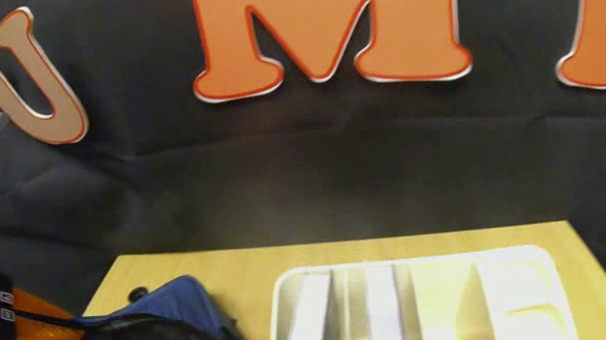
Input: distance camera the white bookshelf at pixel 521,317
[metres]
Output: 0.305 metres
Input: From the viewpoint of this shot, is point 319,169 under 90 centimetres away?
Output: yep
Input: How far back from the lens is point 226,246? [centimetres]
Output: 66.7 centimetres
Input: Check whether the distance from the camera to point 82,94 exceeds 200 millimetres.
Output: yep
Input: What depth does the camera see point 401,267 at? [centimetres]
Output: 39.9 centimetres
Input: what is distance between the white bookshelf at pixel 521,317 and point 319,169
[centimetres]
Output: 39.5 centimetres
